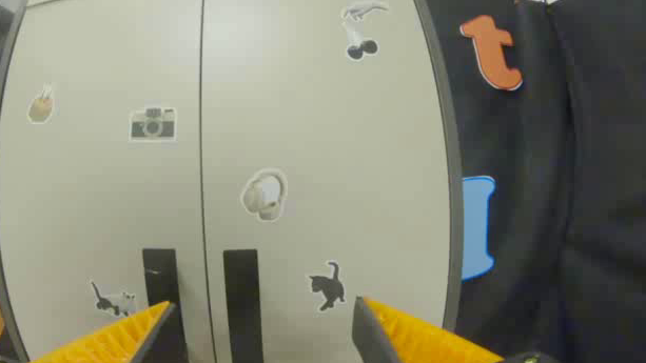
I want to know how far point (x=324, y=303) is from point (x=374, y=125).
A: 19.9 centimetres
B: 33.0 centimetres
A

Say the depth of point (x=374, y=125).
A: 15.5 centimetres
B: 146.0 centimetres
C: 69.1 centimetres
D: 32.7 centimetres
D

I want to know how far point (x=25, y=256) is from the camera.
A: 24.5 centimetres
B: 36.7 centimetres
C: 16.3 centimetres
A

Tell me: point (x=316, y=33) or point (x=235, y=336), which is nearer the camera?
A: point (x=316, y=33)
B: point (x=235, y=336)
B

Depth to point (x=324, y=303), please.
A: 30.4 centimetres
B: 63.2 centimetres
C: 43.9 centimetres
D: 91.2 centimetres
A

From where this photo was taken, how far away is point (x=509, y=113)?
A: 158.0 centimetres
B: 279.2 centimetres
C: 50.6 centimetres
D: 89.4 centimetres
D

I'm checking: point (x=255, y=161) further than 13 centimetres from the camera?
A: Yes
B: No
A

Q: distance between point (x=509, y=113) and point (x=25, y=256)?
A: 112.8 centimetres
B: 215.3 centimetres
A

